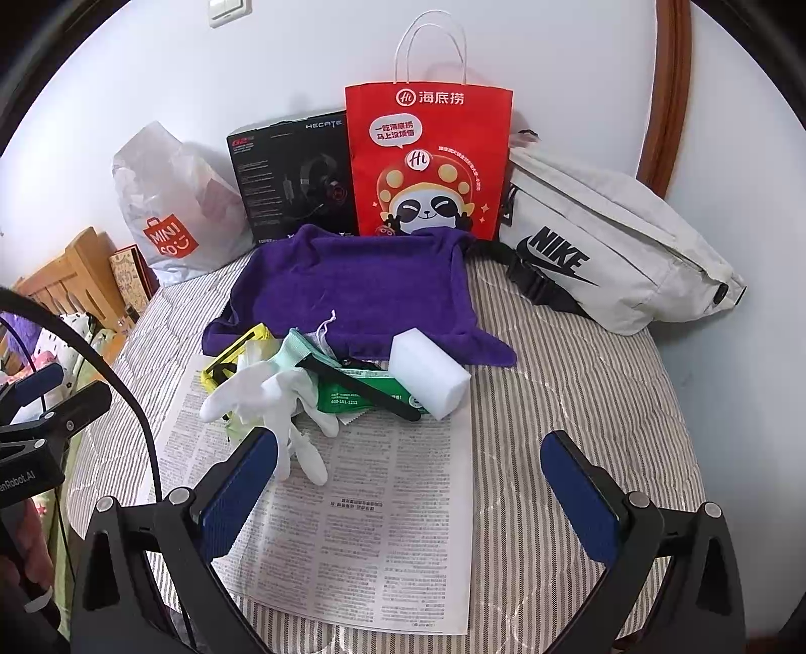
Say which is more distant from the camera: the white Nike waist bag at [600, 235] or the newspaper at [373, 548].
That's the white Nike waist bag.
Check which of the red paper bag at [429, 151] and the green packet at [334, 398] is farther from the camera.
The red paper bag is further away.
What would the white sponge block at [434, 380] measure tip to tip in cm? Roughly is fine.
Roughly 9 centimeters at its longest.
